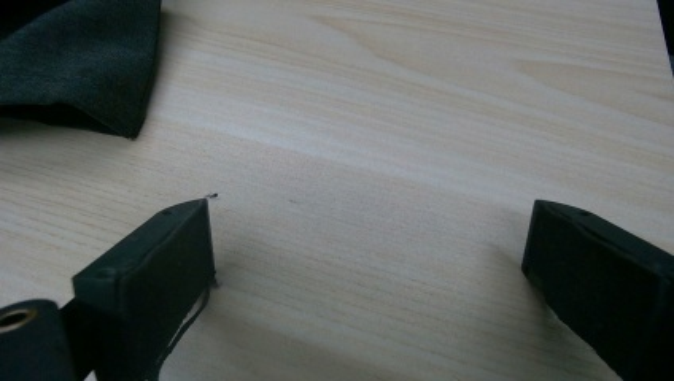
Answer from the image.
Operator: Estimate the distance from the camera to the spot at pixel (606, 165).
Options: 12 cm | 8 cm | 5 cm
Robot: 12 cm
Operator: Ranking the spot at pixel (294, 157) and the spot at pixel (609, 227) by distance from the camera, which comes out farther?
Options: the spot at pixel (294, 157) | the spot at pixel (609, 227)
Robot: the spot at pixel (294, 157)
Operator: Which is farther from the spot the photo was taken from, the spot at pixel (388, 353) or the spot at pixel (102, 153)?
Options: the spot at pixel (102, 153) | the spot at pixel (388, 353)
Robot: the spot at pixel (102, 153)
